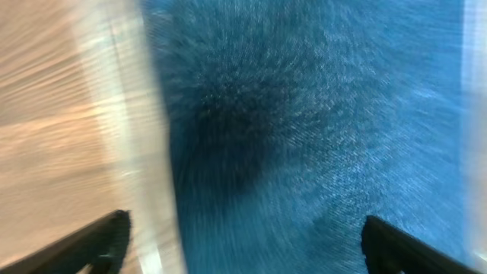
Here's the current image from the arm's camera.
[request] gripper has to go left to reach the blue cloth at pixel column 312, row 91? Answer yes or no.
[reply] No.
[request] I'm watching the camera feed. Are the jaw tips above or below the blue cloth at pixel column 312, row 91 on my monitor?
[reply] Below.
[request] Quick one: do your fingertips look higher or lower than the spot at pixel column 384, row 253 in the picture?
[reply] Higher.
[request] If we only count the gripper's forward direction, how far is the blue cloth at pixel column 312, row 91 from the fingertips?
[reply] Approximately 201 mm.
